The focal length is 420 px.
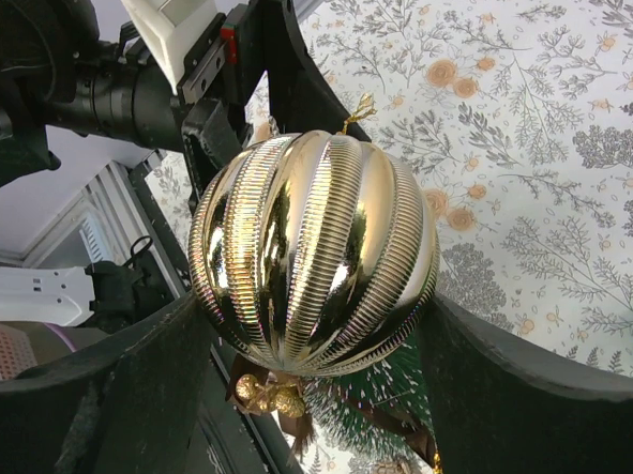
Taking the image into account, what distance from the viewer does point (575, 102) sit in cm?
48.9

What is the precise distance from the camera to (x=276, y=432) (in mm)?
547

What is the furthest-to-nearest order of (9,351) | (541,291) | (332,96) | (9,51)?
(9,351)
(541,291)
(332,96)
(9,51)

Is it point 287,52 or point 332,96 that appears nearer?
point 287,52

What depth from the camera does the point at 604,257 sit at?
1.455 feet

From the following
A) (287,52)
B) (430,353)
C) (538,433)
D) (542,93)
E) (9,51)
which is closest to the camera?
(538,433)

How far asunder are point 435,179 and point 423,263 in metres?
0.450

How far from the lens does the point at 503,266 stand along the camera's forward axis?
1.578 feet

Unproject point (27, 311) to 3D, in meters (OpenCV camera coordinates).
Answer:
(-0.325, 0.084, 0.464)

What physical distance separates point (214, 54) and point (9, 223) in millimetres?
752

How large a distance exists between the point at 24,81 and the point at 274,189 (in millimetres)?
217

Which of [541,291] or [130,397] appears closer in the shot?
[130,397]

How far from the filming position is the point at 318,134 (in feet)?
0.381

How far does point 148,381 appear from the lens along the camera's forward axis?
90mm

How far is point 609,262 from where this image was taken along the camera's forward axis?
44.0cm

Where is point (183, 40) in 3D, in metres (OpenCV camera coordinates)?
(-0.062, -0.092, 0.196)

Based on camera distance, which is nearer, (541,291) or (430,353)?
(430,353)

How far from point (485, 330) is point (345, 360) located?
0.119 feet

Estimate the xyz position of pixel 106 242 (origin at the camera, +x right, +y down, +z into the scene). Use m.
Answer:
(-0.375, 0.010, 0.744)

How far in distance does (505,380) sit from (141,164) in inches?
31.65

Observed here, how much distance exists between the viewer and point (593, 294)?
0.440 m

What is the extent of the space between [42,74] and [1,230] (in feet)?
2.299

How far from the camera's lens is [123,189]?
759 millimetres
